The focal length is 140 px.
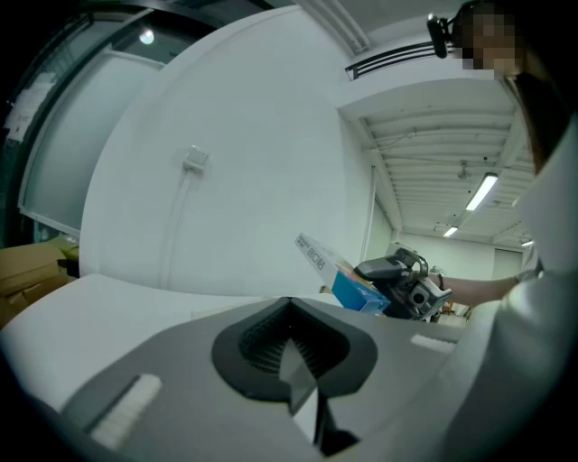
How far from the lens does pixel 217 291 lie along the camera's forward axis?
552 millimetres

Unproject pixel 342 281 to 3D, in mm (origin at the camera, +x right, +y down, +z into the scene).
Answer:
(60, 57, 145)

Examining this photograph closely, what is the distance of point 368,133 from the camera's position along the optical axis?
140.7cm

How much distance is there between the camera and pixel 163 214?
0.394 meters

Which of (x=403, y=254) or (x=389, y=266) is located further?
(x=403, y=254)

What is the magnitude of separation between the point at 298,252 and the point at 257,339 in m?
0.817

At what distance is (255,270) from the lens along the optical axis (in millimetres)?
679

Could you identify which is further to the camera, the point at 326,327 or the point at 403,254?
the point at 403,254

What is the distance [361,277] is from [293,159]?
787 mm

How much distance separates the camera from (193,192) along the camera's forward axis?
1.505 feet

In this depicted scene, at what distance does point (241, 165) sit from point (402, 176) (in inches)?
114.98

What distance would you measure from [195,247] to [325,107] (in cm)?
143.4

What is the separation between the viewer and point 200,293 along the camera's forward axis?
1.648 feet

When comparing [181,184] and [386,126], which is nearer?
[181,184]

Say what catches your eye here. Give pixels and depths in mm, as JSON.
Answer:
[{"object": "package", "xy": [353, 291], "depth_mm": 131}]

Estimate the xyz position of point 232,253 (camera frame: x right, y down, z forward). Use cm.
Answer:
(-26.4, 10.0, 59.2)

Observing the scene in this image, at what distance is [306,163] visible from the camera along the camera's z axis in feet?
2.774

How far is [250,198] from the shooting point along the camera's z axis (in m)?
0.624
